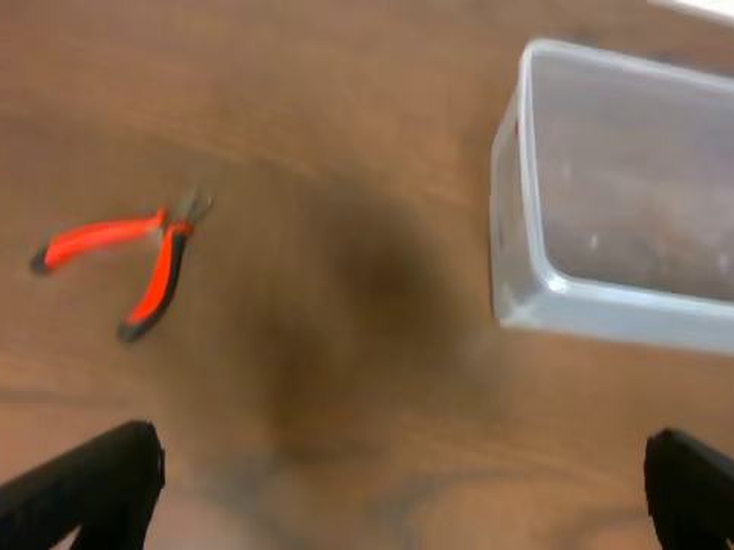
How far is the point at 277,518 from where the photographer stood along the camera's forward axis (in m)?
0.278

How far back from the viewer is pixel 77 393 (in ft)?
0.962

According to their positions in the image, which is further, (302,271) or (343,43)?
(343,43)

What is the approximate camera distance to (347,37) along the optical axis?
0.440m

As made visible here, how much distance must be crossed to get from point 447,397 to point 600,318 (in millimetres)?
110

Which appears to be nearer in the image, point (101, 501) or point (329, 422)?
point (101, 501)

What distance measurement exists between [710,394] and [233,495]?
0.330m

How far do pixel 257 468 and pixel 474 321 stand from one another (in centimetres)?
16.7

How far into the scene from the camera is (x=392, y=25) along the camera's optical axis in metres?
0.454

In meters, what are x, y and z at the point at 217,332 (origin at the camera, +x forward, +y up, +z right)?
(0.318, -0.036, -0.092)

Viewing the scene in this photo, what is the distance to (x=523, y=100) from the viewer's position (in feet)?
0.992

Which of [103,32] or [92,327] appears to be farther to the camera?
[103,32]

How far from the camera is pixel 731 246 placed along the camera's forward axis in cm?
39.7

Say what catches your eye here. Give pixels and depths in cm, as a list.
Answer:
- container (693,229): 39.9 cm

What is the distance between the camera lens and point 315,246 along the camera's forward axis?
1.151 ft

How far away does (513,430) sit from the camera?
1.026 ft

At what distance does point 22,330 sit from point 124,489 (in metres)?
0.270

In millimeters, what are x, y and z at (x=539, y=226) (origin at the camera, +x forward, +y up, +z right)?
(264, 26, 94)
